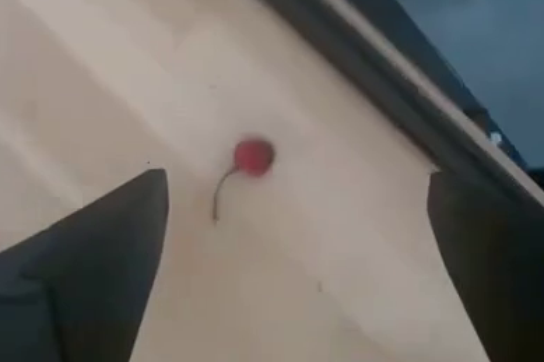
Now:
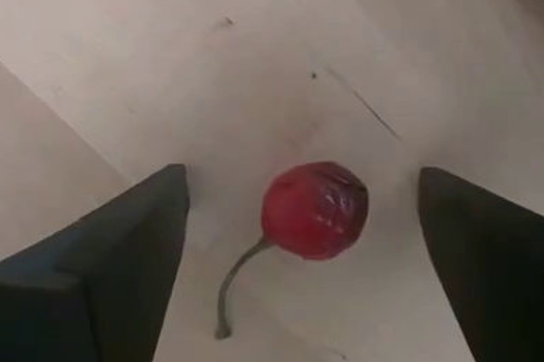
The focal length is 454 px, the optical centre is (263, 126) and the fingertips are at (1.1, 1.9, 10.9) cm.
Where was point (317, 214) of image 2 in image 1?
[257, 156]
